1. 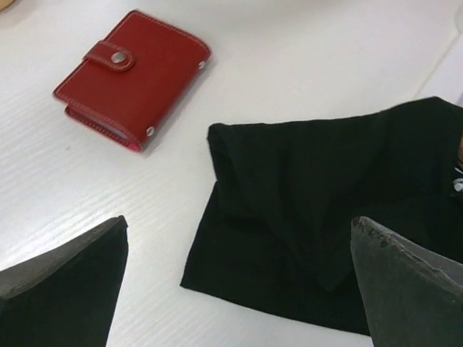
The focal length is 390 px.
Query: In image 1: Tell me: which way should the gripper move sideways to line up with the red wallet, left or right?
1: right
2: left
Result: 2
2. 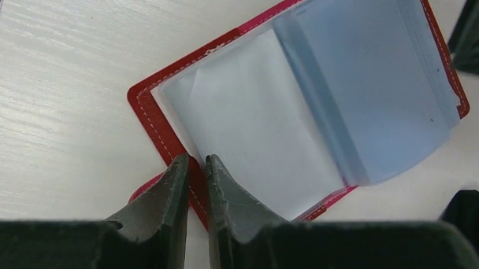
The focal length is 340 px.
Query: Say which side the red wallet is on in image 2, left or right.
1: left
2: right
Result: 2
